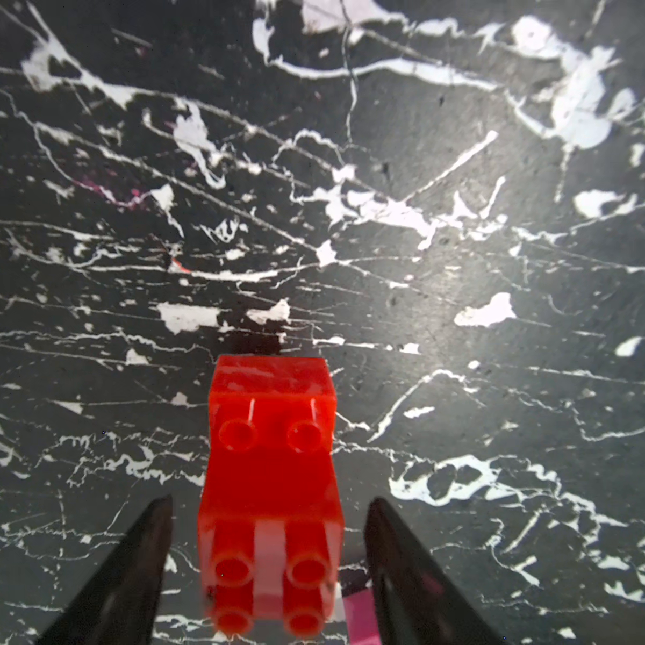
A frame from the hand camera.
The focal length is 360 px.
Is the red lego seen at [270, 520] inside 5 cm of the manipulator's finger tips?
Yep
